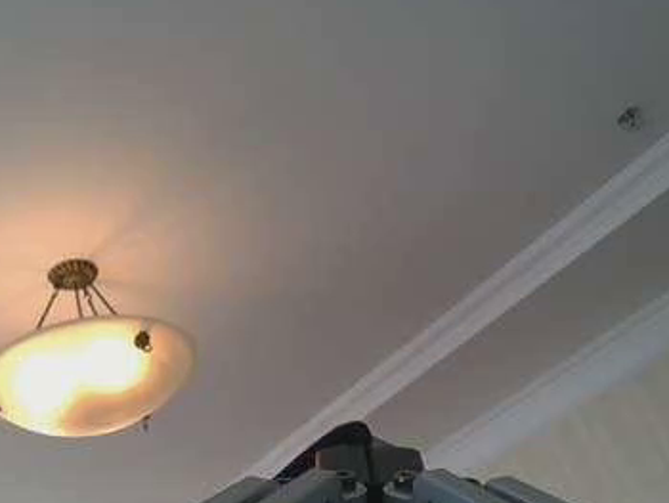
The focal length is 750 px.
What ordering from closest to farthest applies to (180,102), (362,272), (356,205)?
(180,102) → (356,205) → (362,272)

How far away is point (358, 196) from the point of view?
239.9 cm

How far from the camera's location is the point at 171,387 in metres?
2.129

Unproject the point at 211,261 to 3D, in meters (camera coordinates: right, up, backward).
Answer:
(-0.396, -0.032, -2.411)

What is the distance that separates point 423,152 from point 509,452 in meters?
2.404

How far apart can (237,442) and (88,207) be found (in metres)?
1.977

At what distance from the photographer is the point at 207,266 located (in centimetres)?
243.6

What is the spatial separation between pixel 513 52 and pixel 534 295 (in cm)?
131.7

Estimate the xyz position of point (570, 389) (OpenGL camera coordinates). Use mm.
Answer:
(1252, -732, -3943)

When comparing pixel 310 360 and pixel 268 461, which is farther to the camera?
pixel 268 461

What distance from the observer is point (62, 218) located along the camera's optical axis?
6.667ft

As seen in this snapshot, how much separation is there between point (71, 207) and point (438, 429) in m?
2.728

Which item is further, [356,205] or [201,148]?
[356,205]

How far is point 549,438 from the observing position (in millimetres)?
3982

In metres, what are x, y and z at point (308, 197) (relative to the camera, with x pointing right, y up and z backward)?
(-0.079, 0.163, -2.325)

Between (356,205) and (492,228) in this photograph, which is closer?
(356,205)

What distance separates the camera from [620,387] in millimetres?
3758

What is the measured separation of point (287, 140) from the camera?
6.849 ft

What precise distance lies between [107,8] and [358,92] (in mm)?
703

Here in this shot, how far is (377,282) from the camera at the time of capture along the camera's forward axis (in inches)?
113.35

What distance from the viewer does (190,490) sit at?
4.005 metres

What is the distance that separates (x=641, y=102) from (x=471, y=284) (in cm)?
99.6

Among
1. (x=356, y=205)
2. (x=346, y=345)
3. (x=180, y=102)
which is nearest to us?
(x=180, y=102)
